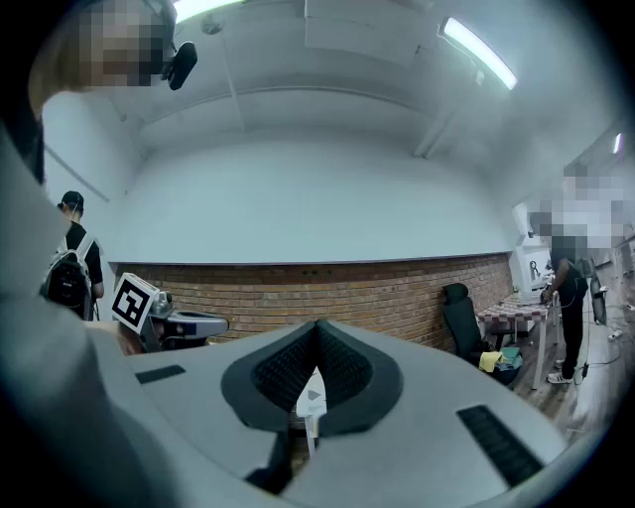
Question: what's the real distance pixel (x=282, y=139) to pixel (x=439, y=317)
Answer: The distance of pixel (x=282, y=139) from pixel (x=439, y=317) is about 2357 mm.

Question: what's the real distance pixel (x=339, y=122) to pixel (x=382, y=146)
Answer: The distance of pixel (x=339, y=122) from pixel (x=382, y=146) is about 584 mm.

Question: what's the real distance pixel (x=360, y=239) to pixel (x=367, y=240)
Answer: The distance of pixel (x=360, y=239) from pixel (x=367, y=240) is about 56 mm.

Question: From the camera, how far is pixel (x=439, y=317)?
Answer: The range from the camera to pixel (x=439, y=317) is 1097 mm.

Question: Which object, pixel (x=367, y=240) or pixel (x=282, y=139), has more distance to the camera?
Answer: For pixel (x=367, y=240) versus pixel (x=282, y=139), the deeper object is pixel (x=282, y=139).

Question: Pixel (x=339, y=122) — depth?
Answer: Pixel (x=339, y=122) is at a depth of 1460 mm.

